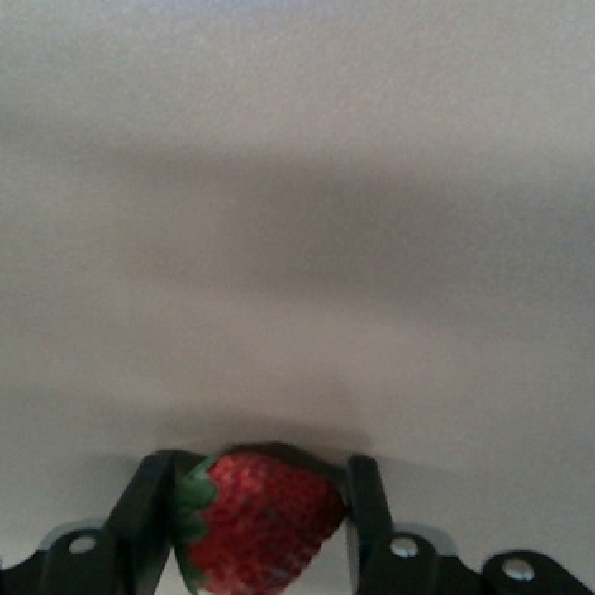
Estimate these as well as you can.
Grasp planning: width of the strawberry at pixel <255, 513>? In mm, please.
To fit around the strawberry at pixel <255, 513>, the fingers should spread 38 mm.
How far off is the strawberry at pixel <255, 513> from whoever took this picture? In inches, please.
Seen from the camera, the strawberry at pixel <255, 513> lies at a depth of 5.3 in.
